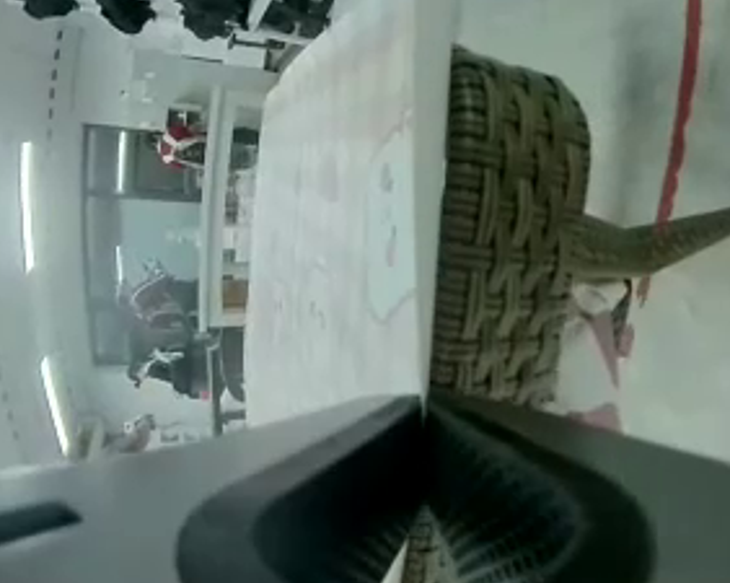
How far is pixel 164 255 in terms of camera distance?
514.8 cm

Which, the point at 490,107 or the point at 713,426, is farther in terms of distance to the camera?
the point at 713,426

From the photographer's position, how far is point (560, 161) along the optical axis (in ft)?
0.382

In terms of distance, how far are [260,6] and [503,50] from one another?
3.706ft

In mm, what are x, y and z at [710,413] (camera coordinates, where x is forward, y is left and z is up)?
(511, -558, -236)

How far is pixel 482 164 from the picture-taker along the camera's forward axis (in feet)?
0.349

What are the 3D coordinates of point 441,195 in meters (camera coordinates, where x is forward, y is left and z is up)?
(0.110, -0.022, 0.028)

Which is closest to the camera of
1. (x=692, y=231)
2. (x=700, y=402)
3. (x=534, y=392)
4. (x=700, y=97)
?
(x=534, y=392)

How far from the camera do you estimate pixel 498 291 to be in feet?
0.395

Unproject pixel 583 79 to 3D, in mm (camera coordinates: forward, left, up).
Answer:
(652, -454, 431)

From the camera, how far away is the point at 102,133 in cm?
434.5

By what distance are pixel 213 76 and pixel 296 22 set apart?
8.204ft

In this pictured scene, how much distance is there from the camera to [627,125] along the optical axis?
0.579 meters

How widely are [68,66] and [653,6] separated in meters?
5.696

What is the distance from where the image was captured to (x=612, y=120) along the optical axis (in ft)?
2.003

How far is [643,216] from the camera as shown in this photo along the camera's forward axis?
1.909 feet

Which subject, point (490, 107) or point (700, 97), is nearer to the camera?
point (490, 107)

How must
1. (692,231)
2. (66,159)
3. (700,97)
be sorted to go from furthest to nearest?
(66,159) > (700,97) > (692,231)

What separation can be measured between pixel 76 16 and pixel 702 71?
231.29 inches

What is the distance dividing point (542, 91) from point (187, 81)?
5043mm

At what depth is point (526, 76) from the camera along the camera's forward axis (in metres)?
0.114

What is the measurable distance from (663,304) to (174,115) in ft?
16.407
